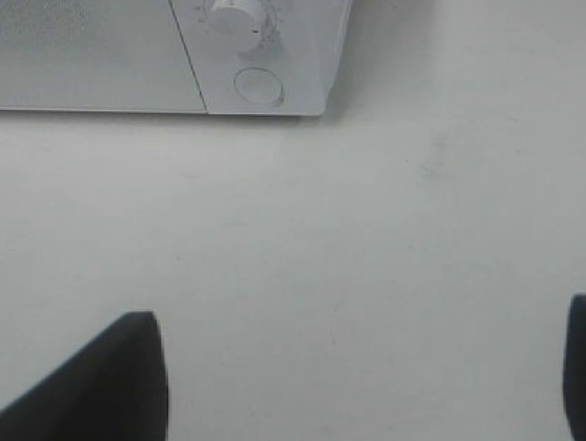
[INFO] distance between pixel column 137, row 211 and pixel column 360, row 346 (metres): 0.187
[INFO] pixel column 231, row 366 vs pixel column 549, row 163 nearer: pixel column 231, row 366
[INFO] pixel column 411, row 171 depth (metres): 0.500
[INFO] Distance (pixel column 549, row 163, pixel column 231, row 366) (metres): 0.258
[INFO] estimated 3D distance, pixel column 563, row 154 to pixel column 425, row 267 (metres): 0.141
